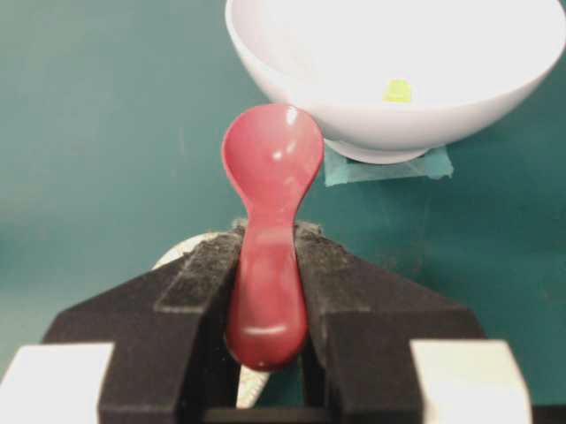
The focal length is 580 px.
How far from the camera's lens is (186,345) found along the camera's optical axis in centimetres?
8.8

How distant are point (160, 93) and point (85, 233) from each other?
0.339ft

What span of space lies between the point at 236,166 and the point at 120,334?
0.102m

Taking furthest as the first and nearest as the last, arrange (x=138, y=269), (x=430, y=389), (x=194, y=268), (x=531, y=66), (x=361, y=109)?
1. (x=138, y=269)
2. (x=531, y=66)
3. (x=361, y=109)
4. (x=194, y=268)
5. (x=430, y=389)

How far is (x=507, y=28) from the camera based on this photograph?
0.879 ft

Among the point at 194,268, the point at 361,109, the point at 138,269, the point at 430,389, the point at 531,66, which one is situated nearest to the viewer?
the point at 430,389

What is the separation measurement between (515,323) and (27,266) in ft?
0.775

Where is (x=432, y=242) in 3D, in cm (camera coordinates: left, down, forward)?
(-7.3, 1.1, 27.5)

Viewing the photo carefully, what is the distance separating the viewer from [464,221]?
279 mm

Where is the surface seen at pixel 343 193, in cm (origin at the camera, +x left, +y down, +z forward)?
(-3.3, -1.4, 29.6)

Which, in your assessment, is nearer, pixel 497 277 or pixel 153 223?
pixel 497 277

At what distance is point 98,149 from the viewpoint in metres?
0.333

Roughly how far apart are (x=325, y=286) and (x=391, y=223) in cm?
18.0

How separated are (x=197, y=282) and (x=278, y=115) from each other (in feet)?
0.324

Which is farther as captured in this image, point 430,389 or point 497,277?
point 497,277

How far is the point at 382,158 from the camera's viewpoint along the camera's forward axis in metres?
0.285

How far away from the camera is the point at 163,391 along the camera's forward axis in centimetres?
8.1

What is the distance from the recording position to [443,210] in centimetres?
28.4

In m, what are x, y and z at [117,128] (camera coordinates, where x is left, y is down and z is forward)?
(0.096, -0.054, 0.340)

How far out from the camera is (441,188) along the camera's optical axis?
291 mm

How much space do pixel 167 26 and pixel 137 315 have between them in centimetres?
33.0

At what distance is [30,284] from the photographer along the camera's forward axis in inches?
11.34
